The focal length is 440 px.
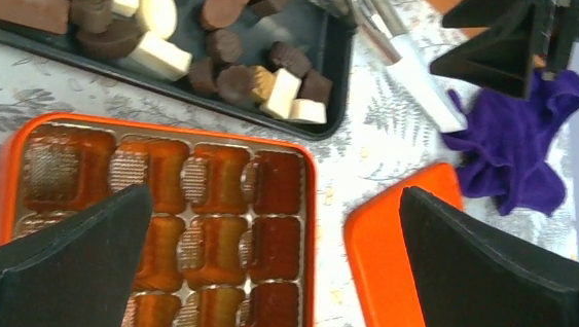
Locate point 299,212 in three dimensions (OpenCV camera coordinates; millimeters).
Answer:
(7, 33, 305)

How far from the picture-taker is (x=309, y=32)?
0.387 meters

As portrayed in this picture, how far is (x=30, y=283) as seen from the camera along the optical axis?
78mm

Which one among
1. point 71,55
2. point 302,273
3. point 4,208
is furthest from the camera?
point 302,273

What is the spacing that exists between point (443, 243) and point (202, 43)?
0.253m

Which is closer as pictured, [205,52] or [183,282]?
[183,282]

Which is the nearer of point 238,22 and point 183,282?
point 183,282

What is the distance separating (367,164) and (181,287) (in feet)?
0.757

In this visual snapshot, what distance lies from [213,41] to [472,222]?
0.248m

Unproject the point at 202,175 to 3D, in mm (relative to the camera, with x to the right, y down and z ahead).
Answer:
(-55, 7, 279)

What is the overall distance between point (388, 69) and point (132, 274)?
1.236 ft

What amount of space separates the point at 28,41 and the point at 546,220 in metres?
0.705

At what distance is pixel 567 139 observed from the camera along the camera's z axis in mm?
751

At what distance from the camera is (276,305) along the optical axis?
307 mm

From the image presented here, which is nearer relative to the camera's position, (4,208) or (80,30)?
(4,208)

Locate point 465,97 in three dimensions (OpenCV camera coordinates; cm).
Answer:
(21.9, -8.3, 54.8)

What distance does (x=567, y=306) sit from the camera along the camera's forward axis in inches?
2.55

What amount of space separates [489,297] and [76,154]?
235 millimetres

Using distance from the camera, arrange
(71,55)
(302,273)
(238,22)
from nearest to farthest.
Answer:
(71,55)
(302,273)
(238,22)

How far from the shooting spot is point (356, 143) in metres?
0.417

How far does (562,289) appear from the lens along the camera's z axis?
0.218 feet

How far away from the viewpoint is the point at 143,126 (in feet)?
0.756

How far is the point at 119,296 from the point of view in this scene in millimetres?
121
